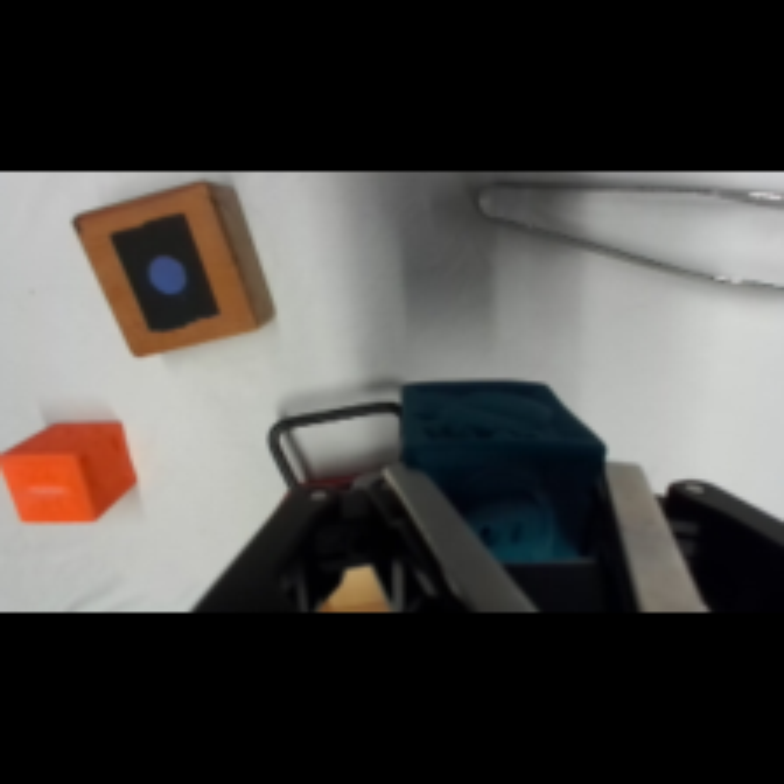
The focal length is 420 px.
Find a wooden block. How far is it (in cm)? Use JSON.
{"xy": [211, 288], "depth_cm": 25.7}
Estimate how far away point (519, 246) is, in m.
0.276
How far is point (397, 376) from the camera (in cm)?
30.8
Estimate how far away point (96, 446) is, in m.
0.304
